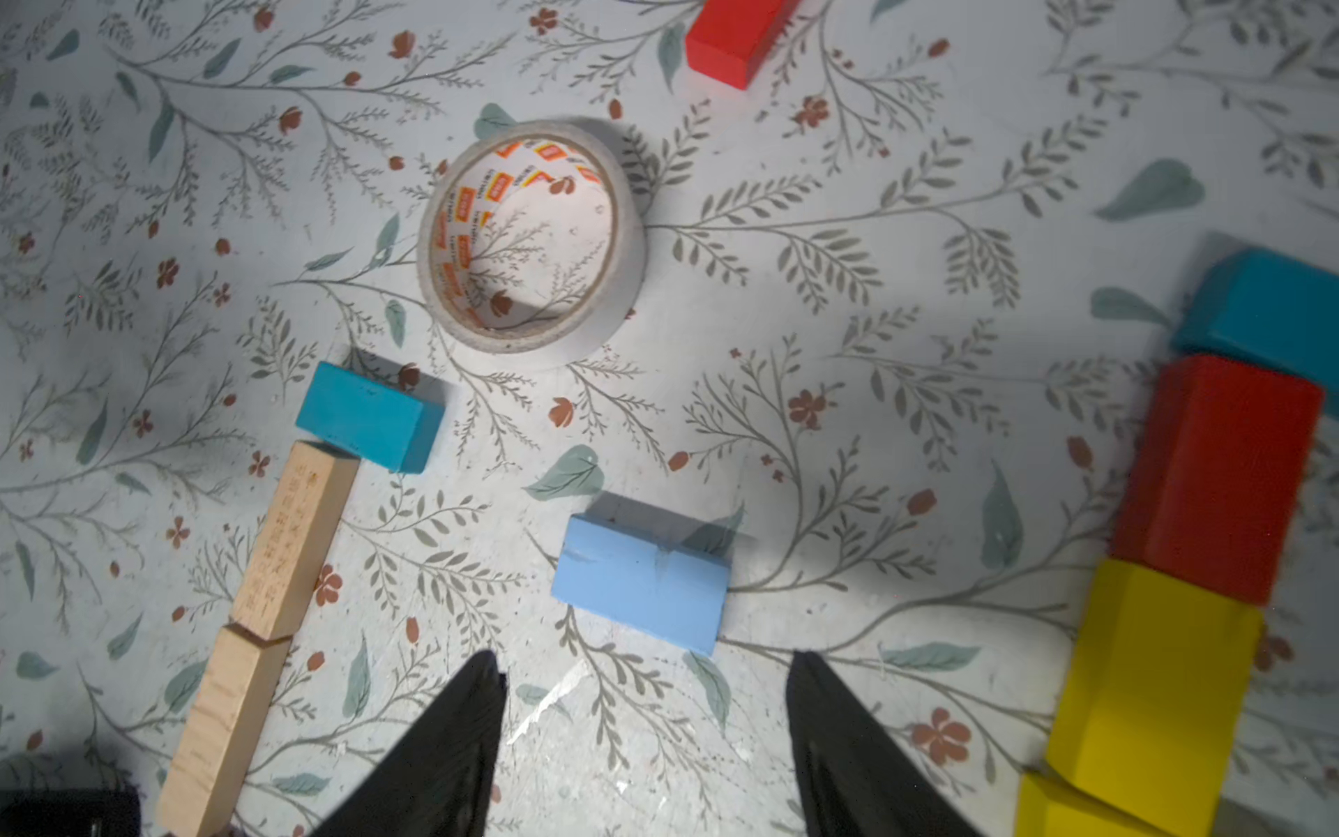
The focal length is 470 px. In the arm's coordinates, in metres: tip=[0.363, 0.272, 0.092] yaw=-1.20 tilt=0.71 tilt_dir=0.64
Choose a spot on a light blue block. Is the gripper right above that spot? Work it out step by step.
Light blue block: at (641, 583)
Spot straight below the gripper: (694, 617)
Offset right in the picture ≈ -0.019 m
Offset up in the picture ≈ 0.009 m
Picture right, in the arm's axes = (cos(yaw), sin(yaw)) = (cos(-1.20), sin(-1.20)) = (0.362, -0.932)
Picture up, in the arm's axes = (-sin(yaw), cos(yaw)) = (0.932, 0.362)
Move = offset right · picture right + offset up · picture up = -0.019 · (0.362, -0.932) + 0.009 · (0.932, 0.362) = (0.002, 0.021) m
Goal = tip + move = (0.363, 0.272) + (0.002, 0.021) = (0.365, 0.293) m
Distance to move = √(0.002² + 0.021²) = 0.021 m
Lined up (within 0.02 m)? 0.021 ≥ 0.02, so no
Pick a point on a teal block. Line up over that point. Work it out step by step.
Teal block: at (370, 417)
Spot straight below the gripper: (694, 617)
Offset right in the picture ≈ -0.139 m
Offset up in the picture ≈ 0.068 m
Picture right, in the arm's axes = (cos(yaw), sin(yaw)) = (cos(-1.20), sin(-1.20)) = (0.362, -0.932)
Picture up, in the arm's axes = (-sin(yaw), cos(yaw)) = (0.932, 0.362)
Move = offset right · picture right + offset up · picture up = -0.139 · (0.362, -0.932) + 0.068 · (0.932, 0.362) = (0.013, 0.154) m
Goal = tip + move = (0.363, 0.272) + (0.013, 0.154) = (0.376, 0.426) m
Distance to move = √(0.013² + 0.154²) = 0.155 m
Already lined up (within 0.02 m)? 0.155 ≥ 0.02, so no
